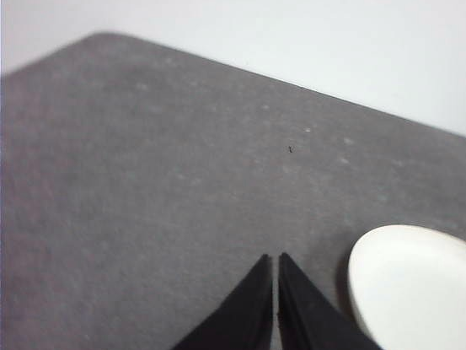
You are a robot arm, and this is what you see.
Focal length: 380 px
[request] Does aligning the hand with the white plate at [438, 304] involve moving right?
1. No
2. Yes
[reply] 2.
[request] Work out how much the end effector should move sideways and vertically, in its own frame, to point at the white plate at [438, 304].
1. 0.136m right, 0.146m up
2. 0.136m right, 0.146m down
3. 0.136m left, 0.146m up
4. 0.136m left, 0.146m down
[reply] 2.
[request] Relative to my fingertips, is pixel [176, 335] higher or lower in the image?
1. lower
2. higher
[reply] 1.
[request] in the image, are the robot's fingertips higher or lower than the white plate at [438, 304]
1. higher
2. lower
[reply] 1.
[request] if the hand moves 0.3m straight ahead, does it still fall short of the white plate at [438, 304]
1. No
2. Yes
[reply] 1.
